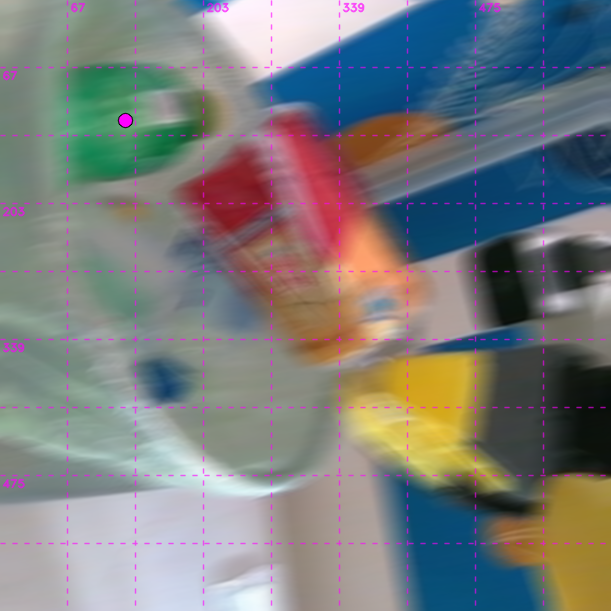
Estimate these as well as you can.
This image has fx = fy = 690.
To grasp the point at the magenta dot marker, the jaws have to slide left.
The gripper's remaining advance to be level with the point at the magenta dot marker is 260 mm.
